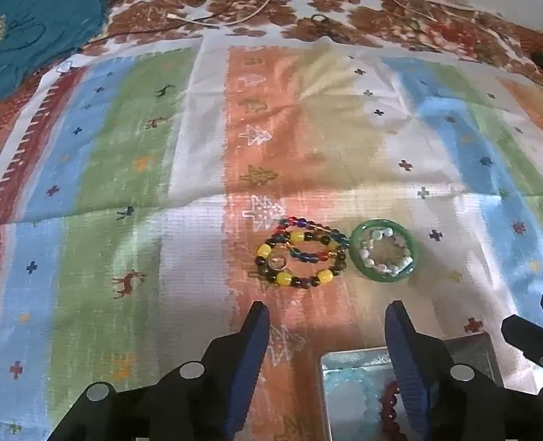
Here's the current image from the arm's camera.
### Point (148, 40) — depth?
About 59.3cm

### i need the depth for point (382, 13)
About 70.5cm

### How much depth separates point (274, 432) from point (192, 166)?
About 16.3cm

### How far off is point (263, 42) from point (274, 432)?
About 63.8cm

### depth from camera for point (492, 149)
About 43.6cm

### For this image, determine the depth of point (480, 166).
About 40.5cm

### Check whether the distance from the camera to point (263, 42) exceeds 80cm. Reply YES or NO.
NO

